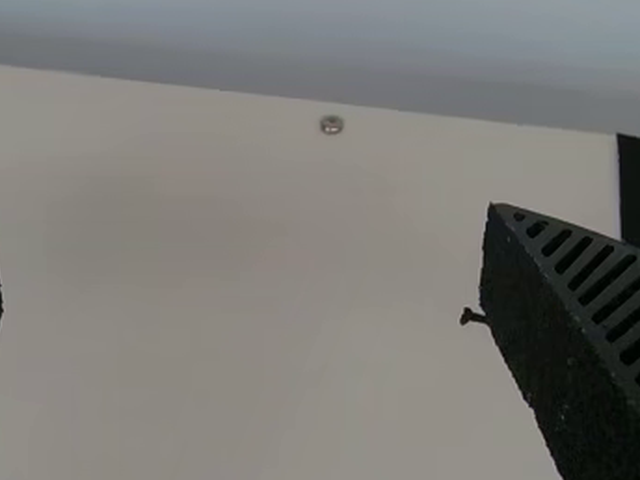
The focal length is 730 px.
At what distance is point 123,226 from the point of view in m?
0.408

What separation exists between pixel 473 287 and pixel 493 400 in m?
0.061

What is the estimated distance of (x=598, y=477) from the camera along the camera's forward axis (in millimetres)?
86

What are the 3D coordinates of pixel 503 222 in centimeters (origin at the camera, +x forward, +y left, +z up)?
(11.6, -2.8, 0.3)

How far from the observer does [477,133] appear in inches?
17.11

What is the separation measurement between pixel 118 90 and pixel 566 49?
27.9 centimetres

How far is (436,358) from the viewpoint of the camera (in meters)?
0.360

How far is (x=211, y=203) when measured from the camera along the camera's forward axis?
1.358ft

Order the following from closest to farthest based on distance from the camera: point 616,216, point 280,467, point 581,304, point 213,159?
1. point 581,304
2. point 280,467
3. point 616,216
4. point 213,159

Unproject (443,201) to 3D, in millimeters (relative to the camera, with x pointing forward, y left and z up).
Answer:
(409, -68, 21)

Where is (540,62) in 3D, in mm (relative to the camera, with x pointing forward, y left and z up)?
(453, -135, 109)

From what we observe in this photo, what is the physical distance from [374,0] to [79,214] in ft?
0.707

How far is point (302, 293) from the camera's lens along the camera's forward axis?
382 millimetres

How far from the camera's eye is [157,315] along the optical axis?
1.238 feet

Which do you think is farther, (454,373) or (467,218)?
(467,218)

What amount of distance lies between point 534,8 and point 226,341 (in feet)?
0.846

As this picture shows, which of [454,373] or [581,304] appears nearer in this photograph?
[581,304]

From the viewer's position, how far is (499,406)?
13.64 inches

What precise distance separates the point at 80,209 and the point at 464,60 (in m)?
0.251

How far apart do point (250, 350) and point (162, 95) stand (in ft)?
0.611

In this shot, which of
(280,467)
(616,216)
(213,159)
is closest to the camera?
(280,467)

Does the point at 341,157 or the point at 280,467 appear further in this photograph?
the point at 341,157

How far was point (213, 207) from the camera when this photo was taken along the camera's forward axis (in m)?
0.412
